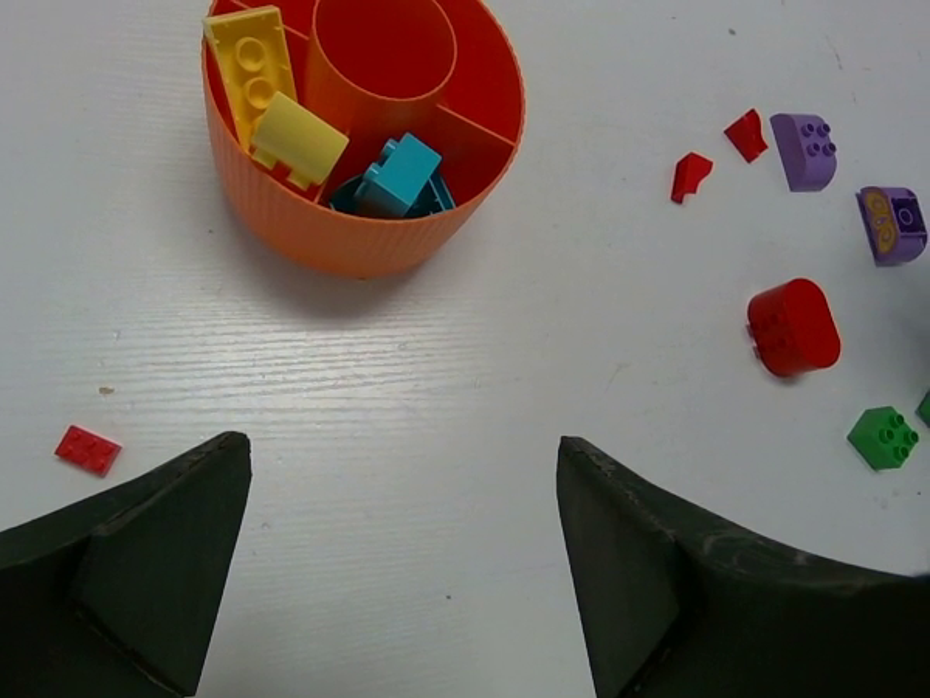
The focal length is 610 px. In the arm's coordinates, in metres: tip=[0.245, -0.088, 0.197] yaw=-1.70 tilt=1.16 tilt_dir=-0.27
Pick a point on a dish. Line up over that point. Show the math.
Dish: pixel (310, 225)
Where the gripper would land: (305, 494)
Error right in the image ≈ -0.014 m
Error up in the image ≈ 0.111 m
Image right, in the arm's axes = (cos(yaw), sin(yaw)) = (cos(-1.70), sin(-1.70)) = (-0.129, -0.992)
Image up, in the arm's axes = (-sin(yaw), cos(yaw)) = (0.992, -0.129)
Move = error right · image right + error up · image up = -0.014 · (-0.129, -0.992) + 0.111 · (0.992, -0.129) = (0.112, 0.000) m
New position = tip + move = (0.245, -0.088) + (0.112, 0.000) = (0.357, -0.088) m
Distance to move = √(0.112² + 0.000²) = 0.112 m
Lined up to begin with (within 0.02 m)? 0.112 ≥ 0.02, so no
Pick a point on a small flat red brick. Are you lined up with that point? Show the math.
Small flat red brick: pixel (87, 450)
Where the gripper would land: (305, 494)
Error right in the image ≈ -0.106 m
Error up in the image ≈ 0.016 m
Image right, in the arm's axes = (cos(yaw), sin(yaw)) = (cos(-1.70), sin(-1.70)) = (-0.129, -0.992)
Image up, in the arm's axes = (-sin(yaw), cos(yaw)) = (0.992, -0.129)
Move = error right · image right + error up · image up = -0.106 · (-0.129, -0.992) + 0.016 · (0.992, -0.129) = (0.030, 0.103) m
New position = tip + move = (0.245, -0.088) + (0.030, 0.103) = (0.275, 0.015) m
Distance to move = √(0.030² + 0.103²) = 0.107 m
Lined up (within 0.02 m)? 0.107 ≥ 0.02, so no
